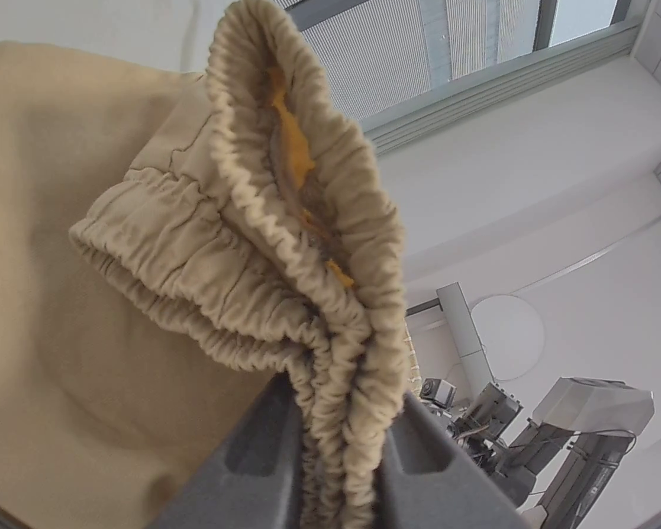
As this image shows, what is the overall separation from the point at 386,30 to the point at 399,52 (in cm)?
17.8

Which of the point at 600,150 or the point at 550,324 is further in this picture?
the point at 550,324

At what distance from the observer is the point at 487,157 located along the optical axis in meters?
1.84

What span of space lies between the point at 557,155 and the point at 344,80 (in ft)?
5.08

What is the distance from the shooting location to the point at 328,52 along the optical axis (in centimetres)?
133.1

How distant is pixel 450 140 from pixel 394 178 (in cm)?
48.0

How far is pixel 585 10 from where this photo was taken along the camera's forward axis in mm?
1242

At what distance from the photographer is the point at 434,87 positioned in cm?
172.9

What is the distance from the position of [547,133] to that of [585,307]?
1416mm

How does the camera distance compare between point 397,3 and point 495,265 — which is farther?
point 495,265

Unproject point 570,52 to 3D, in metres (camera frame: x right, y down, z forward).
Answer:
(1.645, -1.329, 1.391)

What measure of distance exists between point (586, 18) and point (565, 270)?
6.269 feet

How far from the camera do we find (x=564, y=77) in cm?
160.6

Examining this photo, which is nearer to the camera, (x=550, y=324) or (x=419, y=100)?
(x=419, y=100)

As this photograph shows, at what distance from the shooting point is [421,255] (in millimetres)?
2011

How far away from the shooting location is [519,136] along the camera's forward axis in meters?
1.77

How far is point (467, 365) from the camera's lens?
2.08 m

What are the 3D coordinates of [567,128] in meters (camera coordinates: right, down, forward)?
(1.686, -0.879, 1.673)

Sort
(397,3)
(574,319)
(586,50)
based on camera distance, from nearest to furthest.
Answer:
(397,3)
(586,50)
(574,319)

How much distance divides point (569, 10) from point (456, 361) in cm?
267.7

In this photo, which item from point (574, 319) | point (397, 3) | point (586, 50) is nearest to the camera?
point (397, 3)

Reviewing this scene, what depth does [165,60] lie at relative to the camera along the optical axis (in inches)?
10.18

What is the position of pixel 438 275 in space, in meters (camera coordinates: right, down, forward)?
(0.823, 0.099, 2.300)
